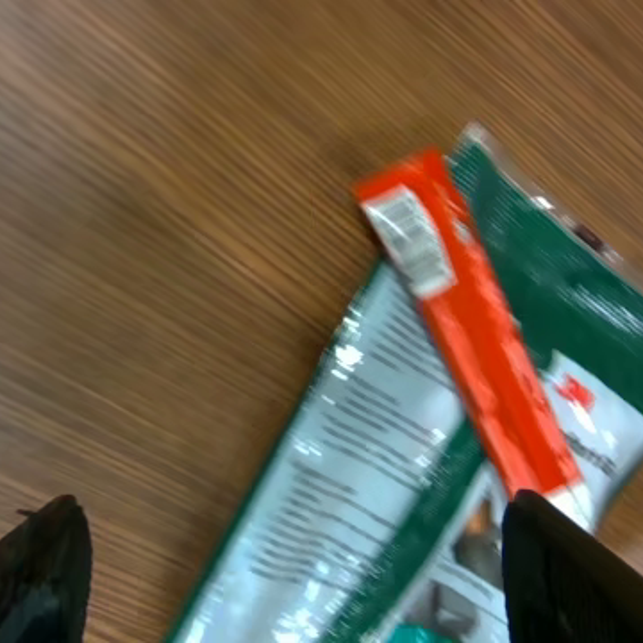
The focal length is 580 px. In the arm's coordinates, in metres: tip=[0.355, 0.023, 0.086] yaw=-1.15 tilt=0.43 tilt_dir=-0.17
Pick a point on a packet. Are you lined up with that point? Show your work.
Packet: at (363, 536)
Going straight down, the gripper lands at: (232, 394)
Error right in the image ≈ 0.043 m
Error up in the image ≈ -0.049 m
Image right, in the arm's axes = (cos(yaw), sin(yaw)) = (cos(-1.15), sin(-1.15)) = (0.408, -0.913)
Image up, in the arm's axes = (-sin(yaw), cos(yaw)) = (0.913, 0.408)
Move = error right × image right + error up × image up = 0.043 × (0.408, -0.913) + (-0.049) × (0.913, 0.408) = (-0.027, -0.059) m
Target = tip + move = (0.355, 0.023) + (-0.027, -0.059) = (0.328, -0.036) m
Length of the move = √((-0.027)² + (-0.059)²) = 0.065 m
Lined up (within 0.02 m)? 0.065 ≥ 0.02, so no
